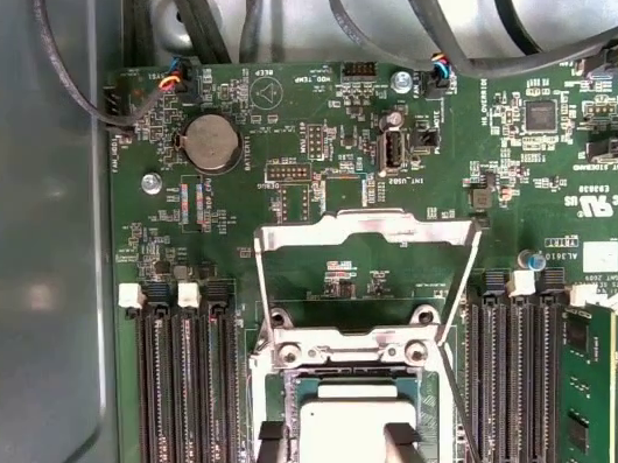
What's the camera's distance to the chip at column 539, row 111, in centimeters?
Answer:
17.0
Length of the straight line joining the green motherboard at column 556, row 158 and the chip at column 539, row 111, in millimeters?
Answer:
19
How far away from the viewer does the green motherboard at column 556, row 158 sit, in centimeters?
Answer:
17.1
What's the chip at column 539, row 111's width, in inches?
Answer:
0.4
